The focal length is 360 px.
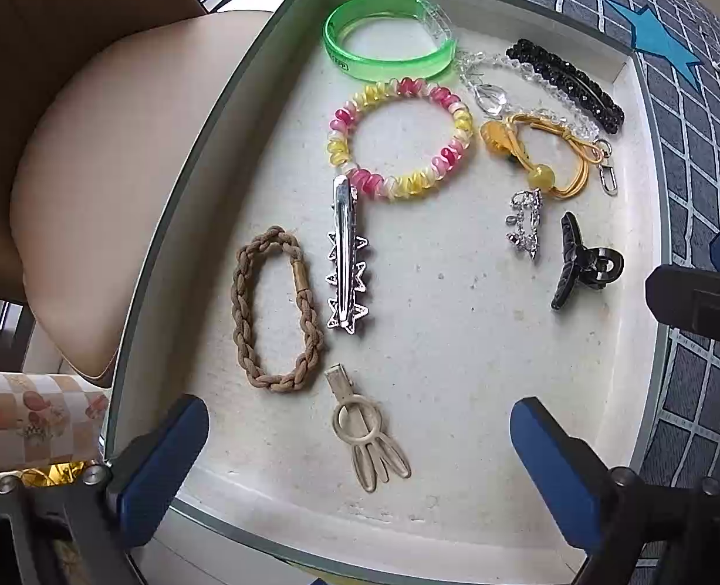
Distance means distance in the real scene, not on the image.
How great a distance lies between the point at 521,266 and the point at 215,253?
138 millimetres

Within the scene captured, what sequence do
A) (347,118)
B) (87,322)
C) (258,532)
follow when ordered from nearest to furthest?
1. (258,532)
2. (347,118)
3. (87,322)

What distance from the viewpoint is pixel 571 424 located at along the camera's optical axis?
13.7 cm

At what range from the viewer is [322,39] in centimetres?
18.0

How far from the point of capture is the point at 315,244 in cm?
15.5

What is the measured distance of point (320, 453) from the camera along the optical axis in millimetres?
140

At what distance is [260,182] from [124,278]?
8.54 inches

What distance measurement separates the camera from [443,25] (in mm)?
165

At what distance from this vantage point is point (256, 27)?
34.4 centimetres

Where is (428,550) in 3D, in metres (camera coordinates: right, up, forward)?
(0.030, -0.110, 0.124)

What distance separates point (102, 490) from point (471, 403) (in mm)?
134

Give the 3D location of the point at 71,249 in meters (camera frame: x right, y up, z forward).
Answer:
(-0.316, 0.047, 0.302)

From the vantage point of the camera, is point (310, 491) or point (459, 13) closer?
point (310, 491)

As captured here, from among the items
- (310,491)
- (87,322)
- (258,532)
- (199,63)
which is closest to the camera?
(258,532)

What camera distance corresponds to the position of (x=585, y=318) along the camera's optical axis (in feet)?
0.474

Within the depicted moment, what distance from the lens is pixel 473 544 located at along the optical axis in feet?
0.423

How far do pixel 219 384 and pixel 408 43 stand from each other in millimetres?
209

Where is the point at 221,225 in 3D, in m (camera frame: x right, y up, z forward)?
(-0.064, 0.031, 0.158)

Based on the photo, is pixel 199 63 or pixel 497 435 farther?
pixel 199 63

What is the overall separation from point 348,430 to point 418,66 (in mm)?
176

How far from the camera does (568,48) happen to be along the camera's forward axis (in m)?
0.163

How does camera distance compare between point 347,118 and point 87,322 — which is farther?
point 87,322

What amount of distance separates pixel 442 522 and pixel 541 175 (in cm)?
16.2
